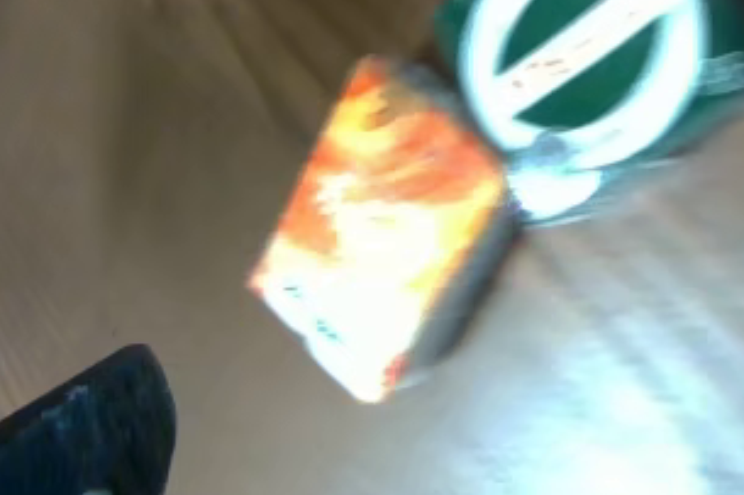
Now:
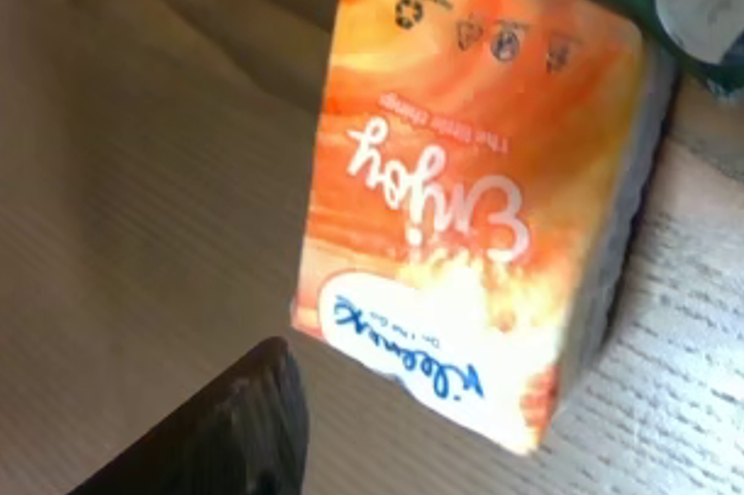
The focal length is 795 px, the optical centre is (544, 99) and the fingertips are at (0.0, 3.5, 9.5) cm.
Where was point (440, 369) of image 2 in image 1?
[335, 336]
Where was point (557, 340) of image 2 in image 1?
[411, 338]
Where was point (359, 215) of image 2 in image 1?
[314, 229]
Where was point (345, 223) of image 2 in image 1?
[303, 231]
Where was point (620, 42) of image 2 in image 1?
[493, 176]
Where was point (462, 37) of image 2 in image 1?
[409, 142]
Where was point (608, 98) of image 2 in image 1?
[479, 205]
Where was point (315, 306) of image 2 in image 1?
[267, 275]
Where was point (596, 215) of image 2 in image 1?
[453, 270]
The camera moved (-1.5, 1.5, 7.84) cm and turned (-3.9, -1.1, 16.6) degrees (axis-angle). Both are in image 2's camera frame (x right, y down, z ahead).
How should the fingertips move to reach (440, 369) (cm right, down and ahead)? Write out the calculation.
Match in image 1: (335, 336)
Lens distortion: small
With the camera's turn undone = (335, 336) rotated by (3.9, 1.1, -16.6) degrees = (422, 324)
Disparity in y = 324 − 369 = -45 px
Pixels from centre = 324 − 99 = 225 px
Depth = (focal length × move down − pixels from centre × move ahead) / disparity = (795 × 1.5 − 225 × 7.84) / (-45) = (1192.5 − 1764) / (-45) = -571.5 / (-45) = 12.7 cm
Right of the camera = (x − centre x) × depth / focal length = (440 − 544) × 12.7 / 795 = -1.7 cm
Down from the camera = (y − centre y) × depth / focal length = (369 − 99) × 12.7 / 795 = 4.3 cm
Offset = (right, down, depth) − fingertips = (-1.7, 4.3, 12.7) − (0.0, 3.5, 9.5) = (-1.7, 0.8, 3.2) cm
Between the fingers? no
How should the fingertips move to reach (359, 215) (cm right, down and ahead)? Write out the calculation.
Match in image 1: (314, 229)
Lens distortion: small, but there's too little parallax to triangulate reliably
Estimated depth ≈ 12.1 cm
Right of the camera = (x − centre x) × depth / focal length = (359 − 544) × 12.1 / 795 = -2.8 cm
Down from the camera = (y − centre y) × depth / focal length = (215 − 99) × 12.1 / 795 = 1.8 cm
Offset = (right, down, depth) − fingertips = (-2.8, 1.8, 12.1) − (0.0, 3.5, 9.5) = (-2.8, -1.7, 2.6) cm
Between the fingers? no
